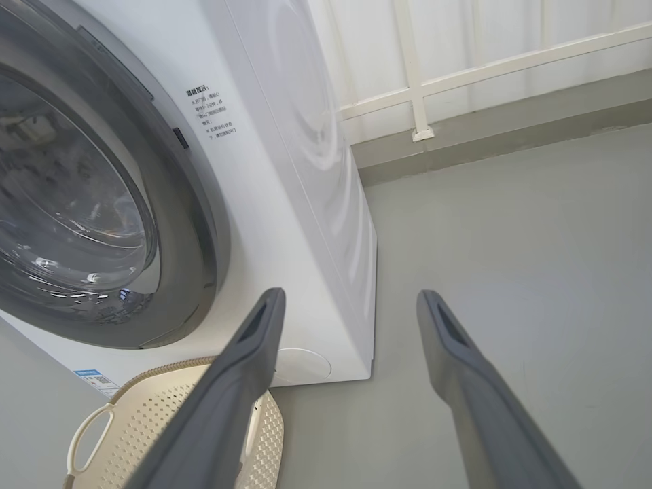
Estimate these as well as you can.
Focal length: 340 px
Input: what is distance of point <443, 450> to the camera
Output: 0.402 meters.
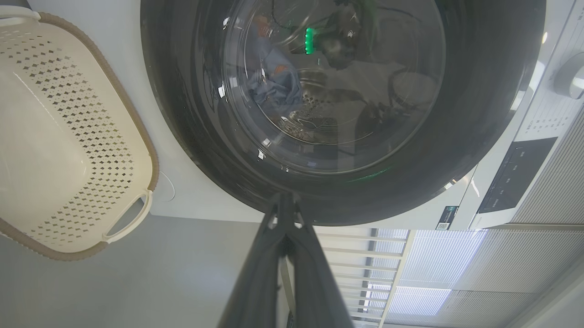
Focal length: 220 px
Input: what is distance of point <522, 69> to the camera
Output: 0.206 meters.
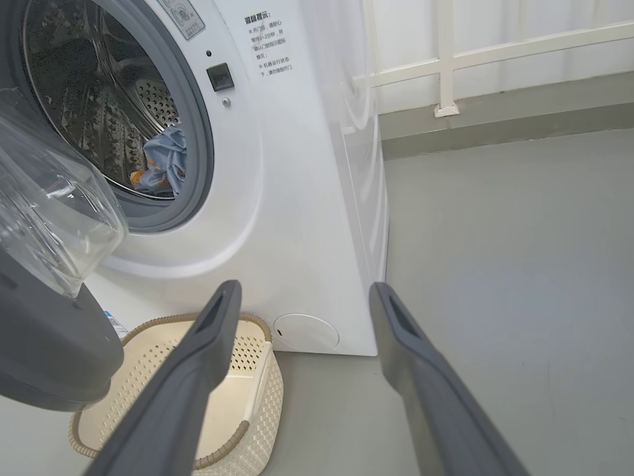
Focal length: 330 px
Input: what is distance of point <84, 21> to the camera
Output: 0.467 meters.
